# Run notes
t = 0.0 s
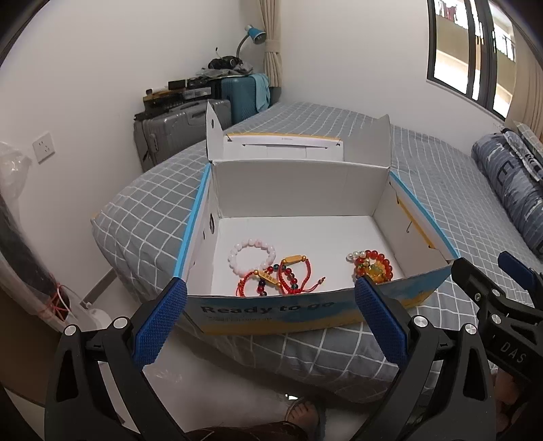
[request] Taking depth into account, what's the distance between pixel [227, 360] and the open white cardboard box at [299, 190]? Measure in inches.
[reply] Close to 27.2 inches.
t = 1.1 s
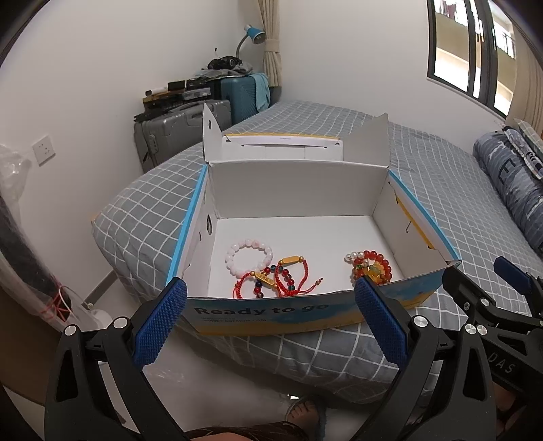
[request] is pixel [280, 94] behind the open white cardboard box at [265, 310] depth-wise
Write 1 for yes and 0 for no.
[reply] 1
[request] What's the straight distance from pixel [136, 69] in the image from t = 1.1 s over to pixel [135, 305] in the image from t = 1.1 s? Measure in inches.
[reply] ~42.7 inches
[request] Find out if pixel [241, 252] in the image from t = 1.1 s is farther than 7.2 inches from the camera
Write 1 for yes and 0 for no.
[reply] 1
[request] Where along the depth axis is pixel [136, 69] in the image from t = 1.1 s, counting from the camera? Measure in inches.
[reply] Looks like 23.3 inches.
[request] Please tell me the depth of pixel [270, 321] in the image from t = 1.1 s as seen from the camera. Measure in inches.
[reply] Roughly 7.8 inches.
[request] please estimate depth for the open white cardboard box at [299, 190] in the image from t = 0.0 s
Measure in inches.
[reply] 14.5 inches from the camera.
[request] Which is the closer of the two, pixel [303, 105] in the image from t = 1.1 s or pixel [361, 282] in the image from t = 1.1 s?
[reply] Pixel [361, 282] in the image from t = 1.1 s is closest.
